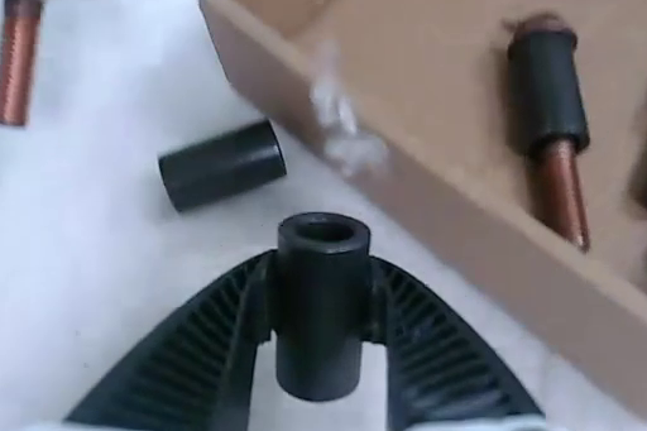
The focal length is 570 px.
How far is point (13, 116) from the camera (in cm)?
14.9
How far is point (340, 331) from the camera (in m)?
0.115
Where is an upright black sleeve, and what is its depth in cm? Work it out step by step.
Location: (321, 306)
Opposite edges: (324, 212), (324, 401)
Size in the image = 401 - 212 = 189 px
Physical size ≈ 3.9 cm
Depth = focal length × physical size / size in the image = 570 × 3.9 / 189 = 11.8 cm
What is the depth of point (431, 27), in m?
0.194
